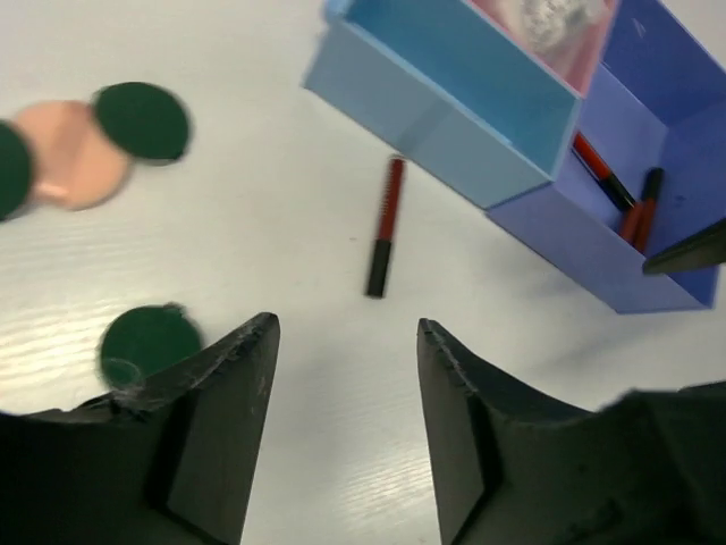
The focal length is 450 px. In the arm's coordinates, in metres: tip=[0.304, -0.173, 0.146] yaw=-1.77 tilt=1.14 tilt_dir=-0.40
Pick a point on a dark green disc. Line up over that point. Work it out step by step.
Dark green disc: at (142, 118)
Spot straight below the gripper: (263, 347)
Offset right in the image ≈ -0.080 m
Offset up in the image ≈ 0.125 m
Image right, in the arm's axes = (cos(yaw), sin(yaw)) = (cos(-1.77), sin(-1.77)) = (-0.198, -0.980)
Image up, in the arm's axes = (-sin(yaw), cos(yaw)) = (0.980, -0.198)
Move = offset right * image right + offset up * image up = -0.080 * (-0.198, -0.980) + 0.125 * (0.980, -0.198) = (0.138, 0.054) m
New position = tip + move = (0.304, -0.173) + (0.138, 0.054) = (0.442, -0.119) m
Distance to move = sqrt(0.138^2 + 0.054^2) = 0.148 m
Lined up to begin with (within 0.02 m)? 0.148 >= 0.02, so no
